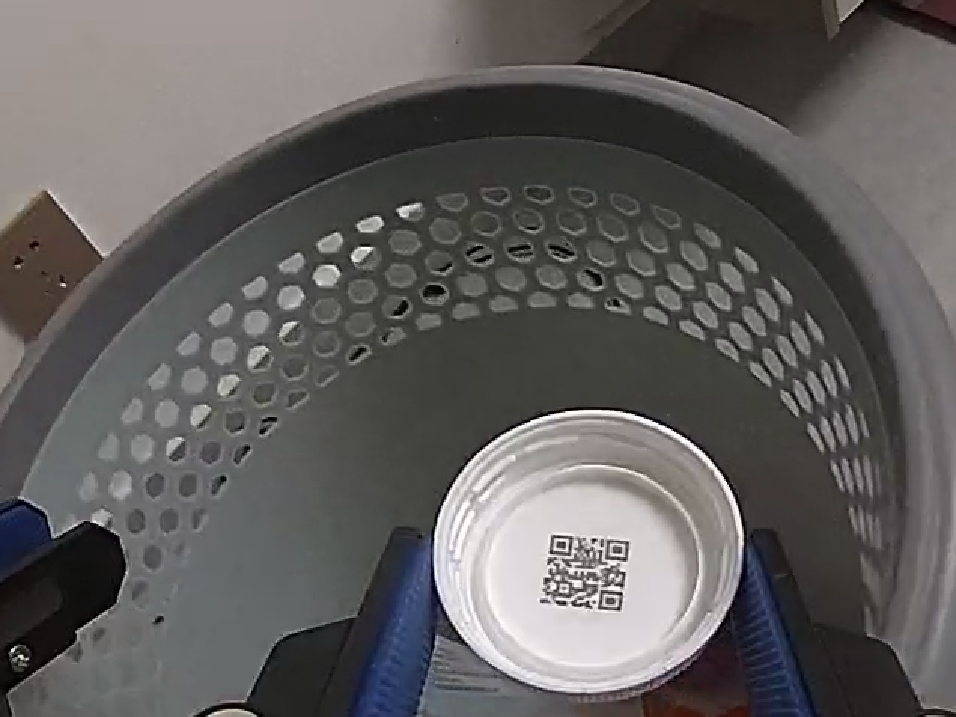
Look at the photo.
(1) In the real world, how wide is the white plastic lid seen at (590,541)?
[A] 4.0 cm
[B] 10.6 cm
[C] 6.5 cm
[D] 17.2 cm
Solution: [A]
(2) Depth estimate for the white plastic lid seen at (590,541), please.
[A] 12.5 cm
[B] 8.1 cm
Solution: [A]
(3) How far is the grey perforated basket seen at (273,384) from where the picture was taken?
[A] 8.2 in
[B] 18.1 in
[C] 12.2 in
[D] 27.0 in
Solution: [C]
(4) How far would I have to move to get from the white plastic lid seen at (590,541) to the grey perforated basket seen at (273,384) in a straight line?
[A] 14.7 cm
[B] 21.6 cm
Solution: [B]
